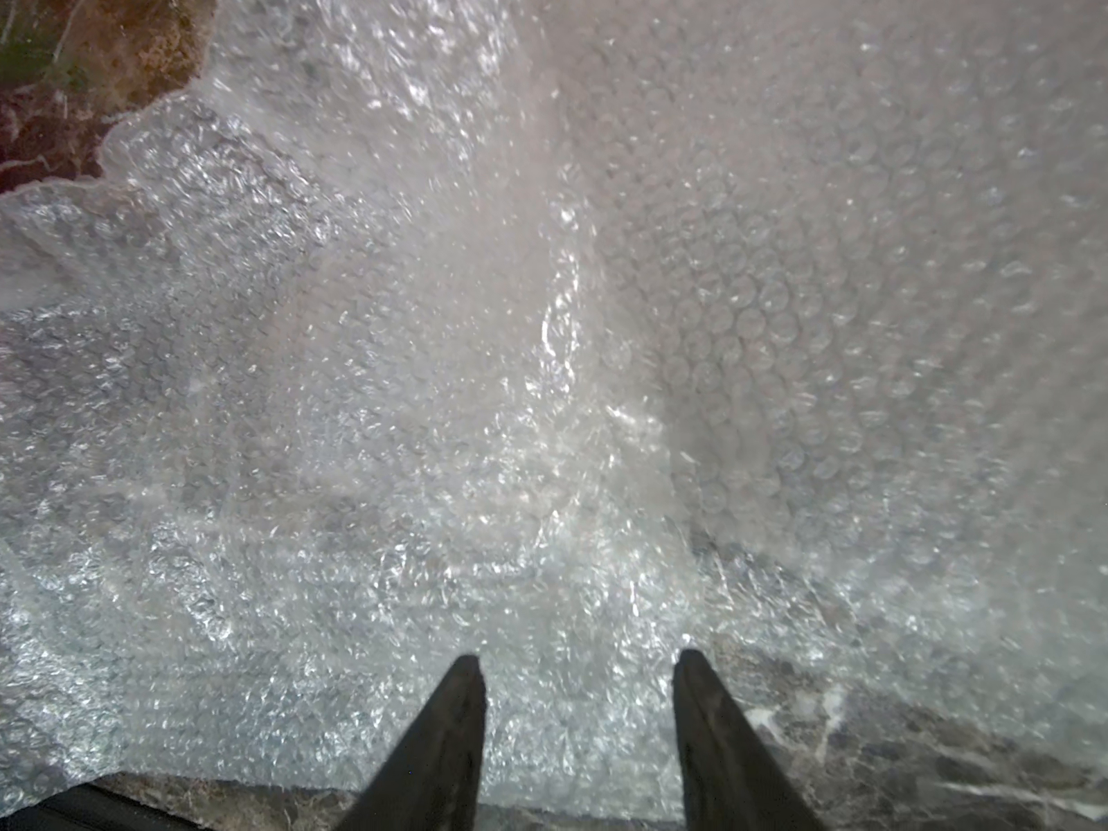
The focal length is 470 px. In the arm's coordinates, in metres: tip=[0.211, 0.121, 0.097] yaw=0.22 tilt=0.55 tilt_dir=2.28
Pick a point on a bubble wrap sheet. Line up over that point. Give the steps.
Bubble wrap sheet: at (333, 385)
Going straight down, the gripper lands at: (641, 563)
Offset right in the image ≈ -0.139 m
Offset up in the image ≈ 0.064 m
Image right, in the arm's axes = (cos(yaw), sin(yaw)) = (cos(0.22), sin(0.22)) = (0.976, 0.218)
Image up, in the arm's axes = (-sin(yaw), cos(yaw)) = (-0.218, 0.976)
Move = offset right * image right + offset up * image up = -0.139 * (0.976, 0.218) + 0.064 * (-0.218, 0.976) = (-0.150, 0.032) m
Goal = tip + move = (0.211, 0.121) + (-0.150, 0.032) = (0.061, 0.153) m
Distance to move = sqrt((-0.150)^2 + 0.032^2) = 0.153 m
Lined up before the move (within 0.02 m)? 0.153 >= 0.02, so no
